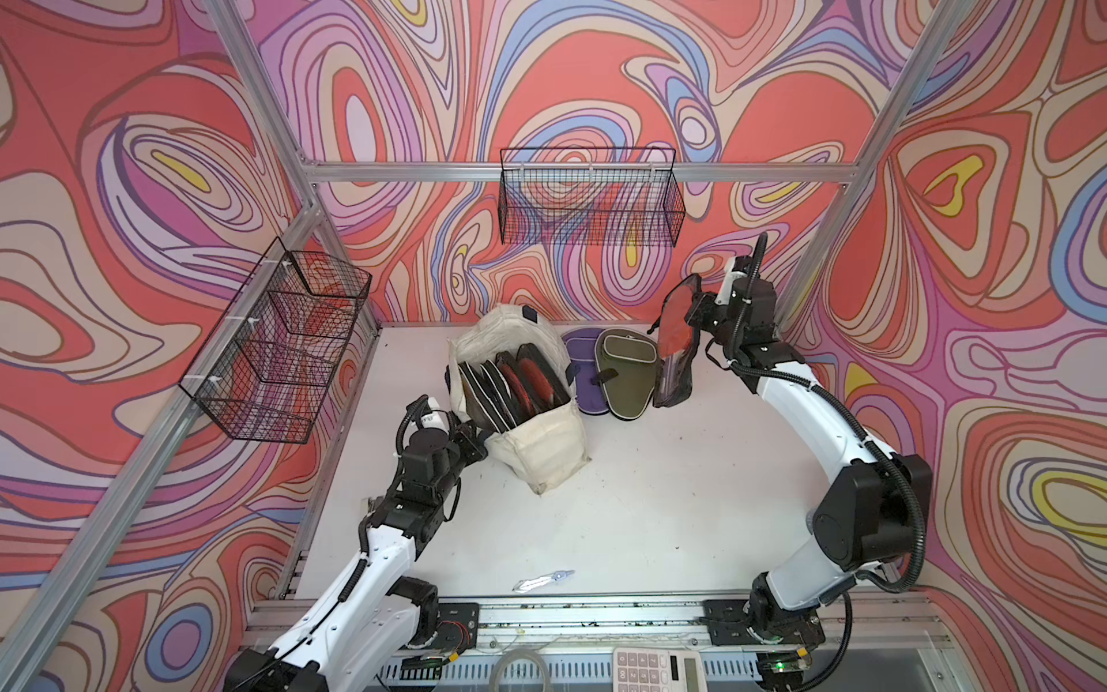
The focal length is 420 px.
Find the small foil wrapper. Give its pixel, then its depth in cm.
(526, 585), 79.3 cm
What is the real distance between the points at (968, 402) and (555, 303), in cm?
89.0
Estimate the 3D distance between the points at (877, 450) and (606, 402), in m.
0.604
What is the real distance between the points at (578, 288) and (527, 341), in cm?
28.1
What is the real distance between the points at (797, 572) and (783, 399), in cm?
24.9
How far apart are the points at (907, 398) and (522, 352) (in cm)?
77.4
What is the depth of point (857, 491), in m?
0.443
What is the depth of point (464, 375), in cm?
89.9
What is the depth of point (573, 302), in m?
1.217
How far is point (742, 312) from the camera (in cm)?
63.2
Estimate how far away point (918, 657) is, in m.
0.726
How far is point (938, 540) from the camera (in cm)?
74.5
